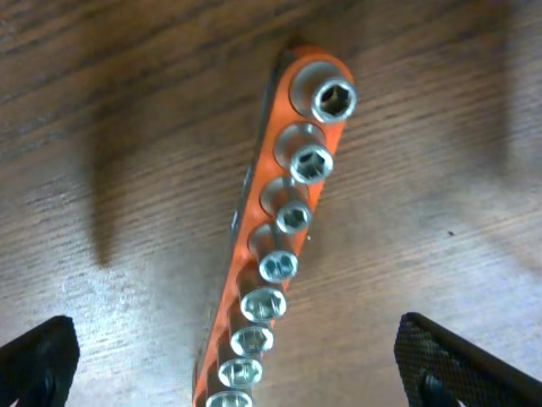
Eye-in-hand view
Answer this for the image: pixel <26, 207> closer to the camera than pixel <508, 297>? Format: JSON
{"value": true}
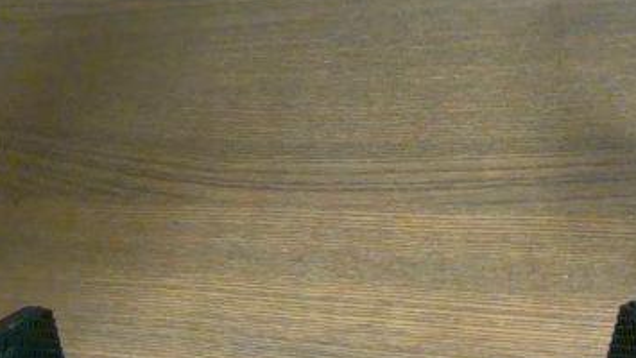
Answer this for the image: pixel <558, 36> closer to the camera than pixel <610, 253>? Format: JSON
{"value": false}
